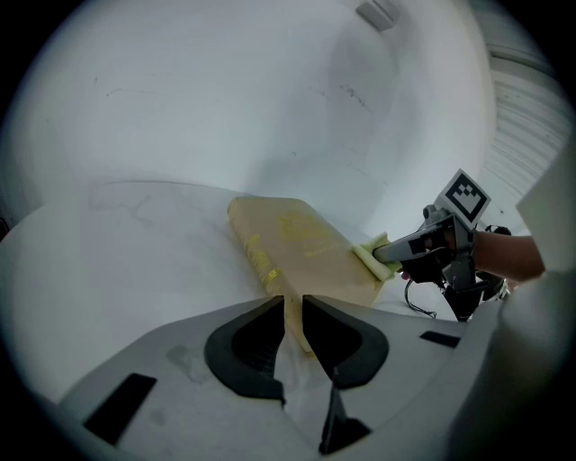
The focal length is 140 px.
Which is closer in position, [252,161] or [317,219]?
[317,219]

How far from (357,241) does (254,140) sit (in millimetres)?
377

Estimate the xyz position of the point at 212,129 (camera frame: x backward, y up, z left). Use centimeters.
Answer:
(-20.0, 19.0, 14.5)

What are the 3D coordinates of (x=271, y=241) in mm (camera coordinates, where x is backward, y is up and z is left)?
(-155, -14, 21)

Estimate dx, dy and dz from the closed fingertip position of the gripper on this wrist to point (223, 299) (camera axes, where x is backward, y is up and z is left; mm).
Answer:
(-11, -17, 75)

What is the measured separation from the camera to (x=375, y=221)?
1.683 feet

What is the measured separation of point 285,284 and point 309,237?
0.078 metres

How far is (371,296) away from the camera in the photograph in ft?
0.457

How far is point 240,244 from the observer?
0.185m

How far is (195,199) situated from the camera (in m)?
0.216

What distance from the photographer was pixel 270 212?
0.652 feet

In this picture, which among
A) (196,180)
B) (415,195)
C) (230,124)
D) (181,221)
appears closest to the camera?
(181,221)

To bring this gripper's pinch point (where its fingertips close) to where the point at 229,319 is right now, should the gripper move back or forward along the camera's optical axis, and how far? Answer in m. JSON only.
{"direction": "back", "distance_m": 0.049}

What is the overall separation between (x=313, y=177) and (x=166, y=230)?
0.317 m

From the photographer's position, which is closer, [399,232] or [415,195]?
[415,195]

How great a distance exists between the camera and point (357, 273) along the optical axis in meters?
0.164

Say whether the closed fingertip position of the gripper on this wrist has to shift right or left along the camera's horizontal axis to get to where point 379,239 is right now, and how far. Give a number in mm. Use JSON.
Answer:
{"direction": "right", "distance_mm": 136}

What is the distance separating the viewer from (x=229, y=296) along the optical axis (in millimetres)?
126

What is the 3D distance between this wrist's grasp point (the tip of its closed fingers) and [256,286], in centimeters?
6.1

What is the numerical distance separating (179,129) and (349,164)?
394mm

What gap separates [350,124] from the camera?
0.255 metres

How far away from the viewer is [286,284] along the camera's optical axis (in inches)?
5.10

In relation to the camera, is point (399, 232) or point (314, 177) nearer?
point (314, 177)

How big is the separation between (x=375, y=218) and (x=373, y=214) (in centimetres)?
3.4

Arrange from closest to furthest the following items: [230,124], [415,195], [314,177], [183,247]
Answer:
[183,247], [230,124], [314,177], [415,195]

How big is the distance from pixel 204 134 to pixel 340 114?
28.5cm

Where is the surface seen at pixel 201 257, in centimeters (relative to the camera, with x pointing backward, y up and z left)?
(-14.4, -3.2, 10.6)
